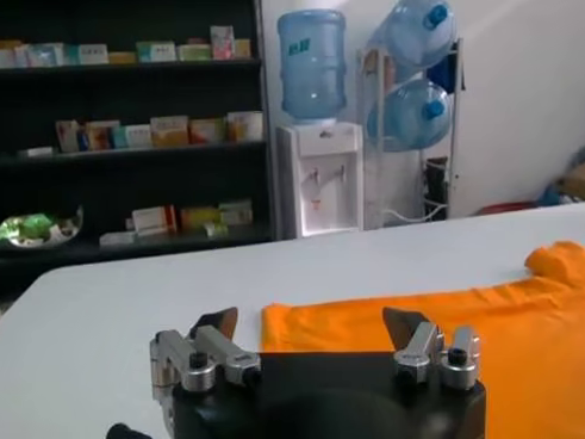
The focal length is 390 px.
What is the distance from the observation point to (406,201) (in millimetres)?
2087

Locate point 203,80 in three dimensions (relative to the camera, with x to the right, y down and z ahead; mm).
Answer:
(-386, -599, 1697)

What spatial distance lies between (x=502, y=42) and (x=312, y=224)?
1.351 meters

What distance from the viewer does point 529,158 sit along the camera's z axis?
2.176m

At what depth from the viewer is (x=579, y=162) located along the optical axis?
7.398 ft

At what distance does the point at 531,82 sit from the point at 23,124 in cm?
243.9

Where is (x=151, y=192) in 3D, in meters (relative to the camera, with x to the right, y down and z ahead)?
(-0.638, -0.121, 1.783)

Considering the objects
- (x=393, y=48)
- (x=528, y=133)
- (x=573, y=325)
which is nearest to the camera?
(x=573, y=325)

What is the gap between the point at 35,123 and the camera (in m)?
1.636

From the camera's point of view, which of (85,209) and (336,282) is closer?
(336,282)

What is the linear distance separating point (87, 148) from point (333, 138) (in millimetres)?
1027

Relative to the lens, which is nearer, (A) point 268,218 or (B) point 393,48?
(B) point 393,48

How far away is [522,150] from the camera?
7.066 feet

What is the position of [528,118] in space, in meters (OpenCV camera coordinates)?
(1.281, -0.545, 2.098)

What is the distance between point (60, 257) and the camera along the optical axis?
1.528 m

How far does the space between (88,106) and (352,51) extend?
1.182 m

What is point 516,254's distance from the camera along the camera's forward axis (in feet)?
1.726

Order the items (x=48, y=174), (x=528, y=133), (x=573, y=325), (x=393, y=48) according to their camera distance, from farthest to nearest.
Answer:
(x=528, y=133) → (x=48, y=174) → (x=393, y=48) → (x=573, y=325)

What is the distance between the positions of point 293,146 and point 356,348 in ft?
3.960

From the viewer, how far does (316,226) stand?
5.431 feet

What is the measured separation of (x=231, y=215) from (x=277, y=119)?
18.56 inches

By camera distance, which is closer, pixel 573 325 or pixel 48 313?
pixel 573 325

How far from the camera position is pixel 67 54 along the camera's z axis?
1446 millimetres
